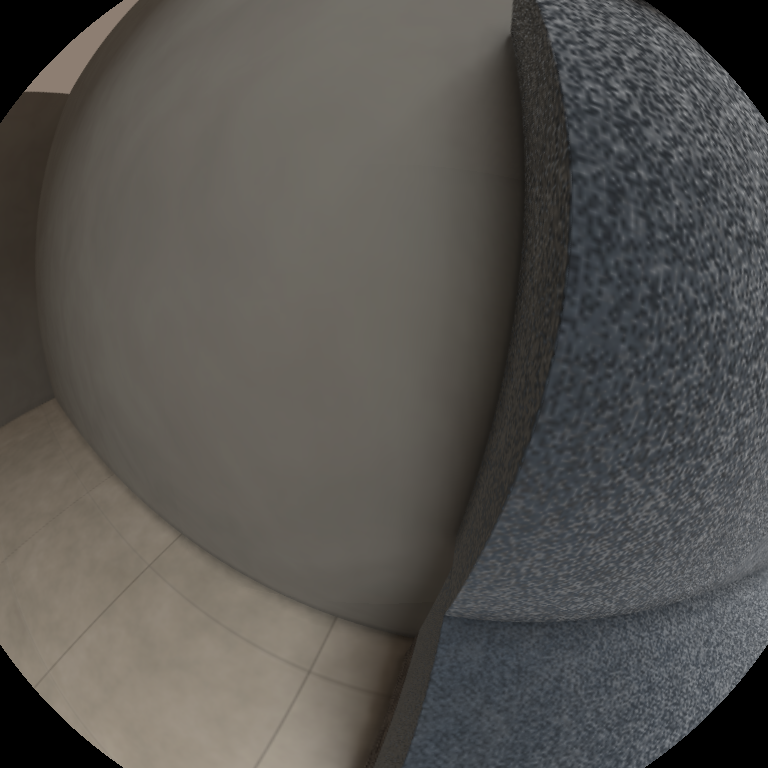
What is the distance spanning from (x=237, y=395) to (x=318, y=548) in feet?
0.970

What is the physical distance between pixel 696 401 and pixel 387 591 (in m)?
0.534

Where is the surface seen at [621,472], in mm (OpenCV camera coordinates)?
(144, 54, 120)

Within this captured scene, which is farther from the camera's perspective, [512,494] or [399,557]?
[399,557]

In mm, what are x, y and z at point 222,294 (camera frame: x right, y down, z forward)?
(-202, -112, 298)

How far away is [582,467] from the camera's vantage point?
127mm

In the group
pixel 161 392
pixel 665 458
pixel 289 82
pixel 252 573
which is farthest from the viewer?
pixel 252 573

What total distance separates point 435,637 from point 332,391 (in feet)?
0.986

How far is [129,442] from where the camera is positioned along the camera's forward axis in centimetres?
58.0

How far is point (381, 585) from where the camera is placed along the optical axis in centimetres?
41.9

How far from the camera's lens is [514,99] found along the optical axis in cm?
14.1

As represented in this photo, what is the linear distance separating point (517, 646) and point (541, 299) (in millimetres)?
319

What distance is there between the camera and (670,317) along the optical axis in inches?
3.39

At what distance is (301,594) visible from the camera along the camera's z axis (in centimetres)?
54.3

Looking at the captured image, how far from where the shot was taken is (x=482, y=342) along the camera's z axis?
0.237m

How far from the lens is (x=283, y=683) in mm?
344

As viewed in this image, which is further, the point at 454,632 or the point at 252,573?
the point at 252,573

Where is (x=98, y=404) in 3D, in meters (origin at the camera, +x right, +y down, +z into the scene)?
(-1.008, 0.072, 0.616)

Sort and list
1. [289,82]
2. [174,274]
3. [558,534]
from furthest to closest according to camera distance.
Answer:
[174,274] > [289,82] > [558,534]

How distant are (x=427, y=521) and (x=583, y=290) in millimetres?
319

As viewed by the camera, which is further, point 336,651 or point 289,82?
point 336,651

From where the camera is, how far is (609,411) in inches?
4.46

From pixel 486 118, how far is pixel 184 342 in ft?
1.551
